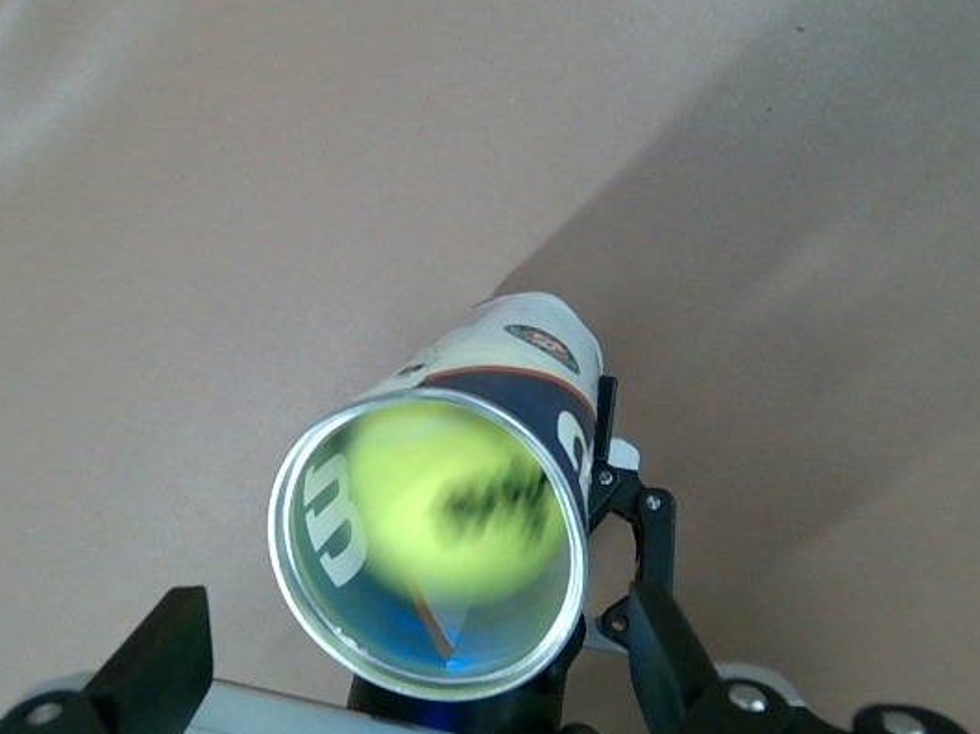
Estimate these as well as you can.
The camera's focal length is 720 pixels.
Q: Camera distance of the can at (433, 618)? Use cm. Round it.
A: 16 cm.
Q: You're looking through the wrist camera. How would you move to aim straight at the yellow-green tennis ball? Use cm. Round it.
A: Just 1 cm right and 2 cm up.
